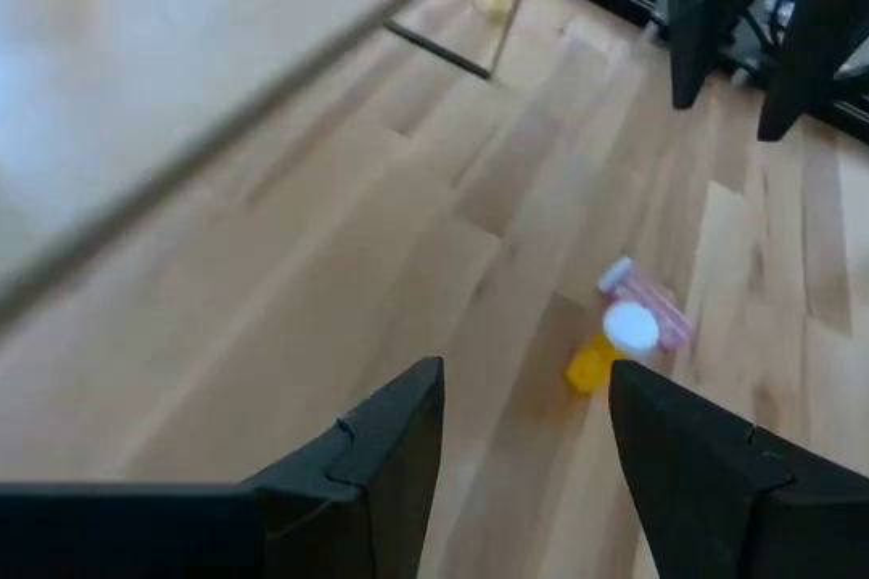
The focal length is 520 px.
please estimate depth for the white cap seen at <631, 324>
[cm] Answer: 25.2 centimeters
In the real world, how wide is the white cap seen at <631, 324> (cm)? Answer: 2.8 centimeters
